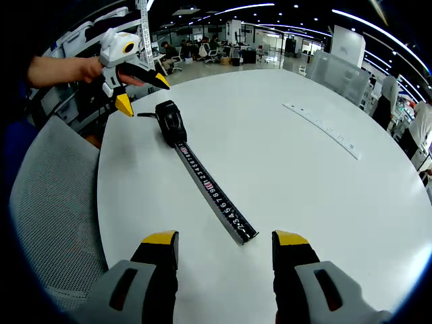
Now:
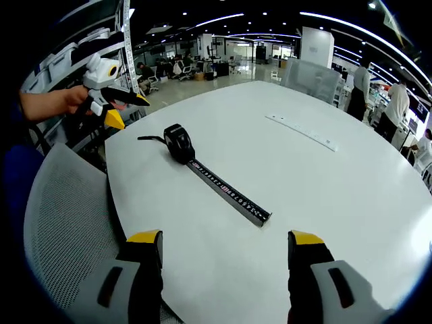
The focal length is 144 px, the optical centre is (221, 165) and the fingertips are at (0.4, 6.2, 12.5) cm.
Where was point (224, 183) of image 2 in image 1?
[209, 177]
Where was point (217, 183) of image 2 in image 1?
[201, 177]
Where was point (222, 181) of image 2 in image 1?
[208, 174]
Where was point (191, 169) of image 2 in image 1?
[178, 154]
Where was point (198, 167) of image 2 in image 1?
[185, 153]
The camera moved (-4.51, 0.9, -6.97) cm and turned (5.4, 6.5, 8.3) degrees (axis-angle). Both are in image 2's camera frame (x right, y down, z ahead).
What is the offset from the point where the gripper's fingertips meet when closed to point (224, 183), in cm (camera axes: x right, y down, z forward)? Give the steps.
Same point in image 1: (209, 177)
Lens distortion: small
Corrected for the turn = (209, 177) rotated by (-5.4, -6.5, -8.3) degrees = (195, 194)
Disparity in x = 195 - 224 = -29 px
Pixels from centre = 195 - 221 = -26 px
Depth = (focal length * move right - pixels from centre * move ahead) / disparity = (144 * (-4.51) - (-26) * (-6.97)) / (-29) = (-649.44 - 181.22) / (-29) = -830.66 / (-29) = 28.6 cm
Right of the camera = (x - centre x) * depth / focal length = (224 - 221) * 28.6 / 144 = 0.6 cm
Down from the camera = (y - centre y) * depth / focal length = (183 - 165) * 28.6 / 144 = 3.6 cm
Offset = (right, down, depth) - fingertips = (0.6, 3.6, 28.6) - (0.4, 6.2, 12.5) = (0.2, -2.6, 16.1) cm
Is that point where the fingertips would close? no
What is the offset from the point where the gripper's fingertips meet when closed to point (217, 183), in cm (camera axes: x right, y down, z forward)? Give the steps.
Same point in image 1: (201, 177)
Lens distortion: small
Corrected for the turn = (201, 177) rotated by (-5.4, -6.5, -8.3) degrees = (187, 195)
Disparity in x = 187 - 217 = -30 px
Pixels from centre = 187 - 221 = -34 px
Depth = (focal length * move right - pixels from centre * move ahead) / disparity = (144 * (-4.51) - (-34) * (-6.97)) / (-30) = (-649.44 - 236.98) / (-30) = -886.42 / (-30) = 29.5 cm
Right of the camera ≈ -0.7 cm
Down from the camera ≈ 3.8 cm
Offset = (right, down, depth) - fingertips = (-0.7, 3.8, 29.5) - (0.4, 6.2, 12.5) = (-1.1, -2.4, 17.0) cm
Is that point where the fingertips would close? no
